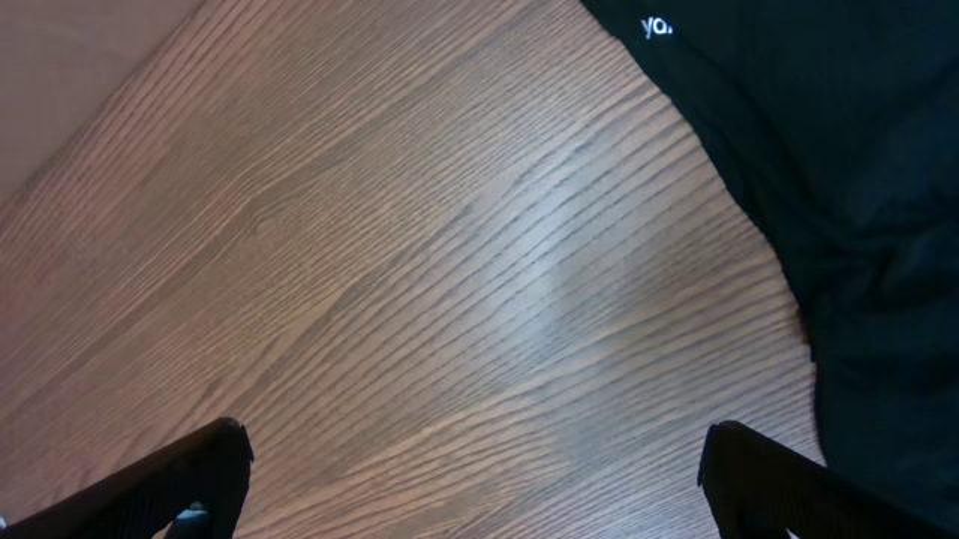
[request] is the black garment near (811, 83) left of the jaws
[reply] No
[request] how far in front of the tool tip is the black garment, along the approach
[reply] 0.204 m
